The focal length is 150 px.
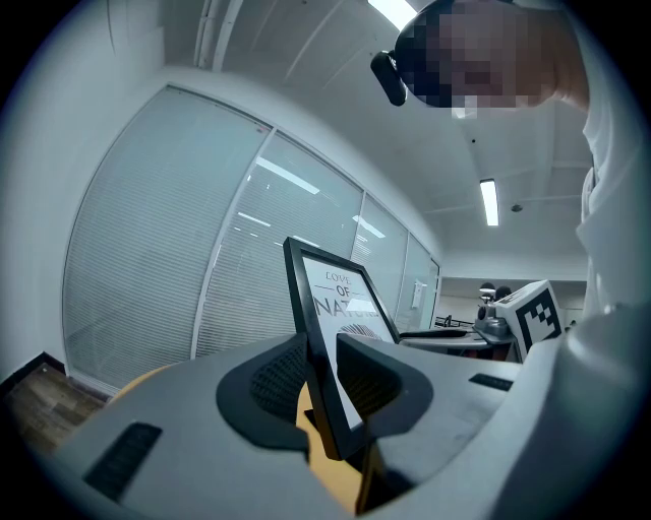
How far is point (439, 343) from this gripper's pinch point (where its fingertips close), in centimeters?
11.9

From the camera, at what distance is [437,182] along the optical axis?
2362 mm

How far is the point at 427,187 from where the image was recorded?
100.53 inches

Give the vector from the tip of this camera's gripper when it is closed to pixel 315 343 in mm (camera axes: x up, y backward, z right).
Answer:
(-9, 3, -15)

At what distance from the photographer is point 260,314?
1.030m

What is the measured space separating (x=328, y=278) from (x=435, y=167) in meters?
3.213

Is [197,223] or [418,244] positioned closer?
[197,223]

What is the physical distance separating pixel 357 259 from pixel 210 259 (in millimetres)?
1307

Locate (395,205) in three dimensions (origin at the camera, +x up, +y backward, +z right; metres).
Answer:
(0.821, -2.095, 1.050)

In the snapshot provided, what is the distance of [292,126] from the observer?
115.7 cm

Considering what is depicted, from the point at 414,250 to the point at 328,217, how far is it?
1.868 metres

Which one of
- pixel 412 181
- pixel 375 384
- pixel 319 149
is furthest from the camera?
pixel 412 181

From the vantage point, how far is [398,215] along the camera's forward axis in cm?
213.6

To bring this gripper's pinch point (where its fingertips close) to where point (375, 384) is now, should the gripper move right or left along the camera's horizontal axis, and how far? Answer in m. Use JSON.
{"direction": "right", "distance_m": 0.019}

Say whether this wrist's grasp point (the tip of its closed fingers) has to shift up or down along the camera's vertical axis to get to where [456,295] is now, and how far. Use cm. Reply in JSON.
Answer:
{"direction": "down", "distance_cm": 107.1}

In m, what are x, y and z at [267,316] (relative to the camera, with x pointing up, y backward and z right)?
(-0.411, -1.053, -0.422)

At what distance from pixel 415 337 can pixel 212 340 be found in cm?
117.1

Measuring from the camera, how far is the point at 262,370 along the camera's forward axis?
0.212 feet

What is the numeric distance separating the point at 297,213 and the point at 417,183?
8.813 ft

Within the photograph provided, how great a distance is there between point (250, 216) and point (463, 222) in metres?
4.546

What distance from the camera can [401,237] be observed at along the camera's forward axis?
7.067 ft

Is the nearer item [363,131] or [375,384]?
[375,384]

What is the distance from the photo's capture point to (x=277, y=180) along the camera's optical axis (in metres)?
1.100

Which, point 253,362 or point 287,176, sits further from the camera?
point 287,176

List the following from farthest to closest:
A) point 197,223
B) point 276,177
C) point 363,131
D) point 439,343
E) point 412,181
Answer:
1. point 412,181
2. point 363,131
3. point 276,177
4. point 197,223
5. point 439,343

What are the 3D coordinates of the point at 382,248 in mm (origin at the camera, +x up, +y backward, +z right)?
(156, -1859, 736)

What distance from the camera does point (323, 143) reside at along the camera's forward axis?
1364mm
